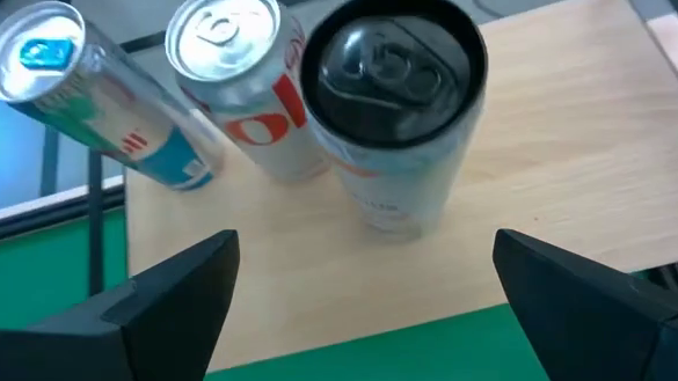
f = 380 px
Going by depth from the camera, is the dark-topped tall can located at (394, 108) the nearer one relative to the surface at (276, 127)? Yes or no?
Yes.
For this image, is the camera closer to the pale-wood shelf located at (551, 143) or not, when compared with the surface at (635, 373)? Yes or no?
No.
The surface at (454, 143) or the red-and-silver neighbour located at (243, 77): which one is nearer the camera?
surface at (454, 143)
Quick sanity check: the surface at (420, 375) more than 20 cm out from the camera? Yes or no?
Yes.
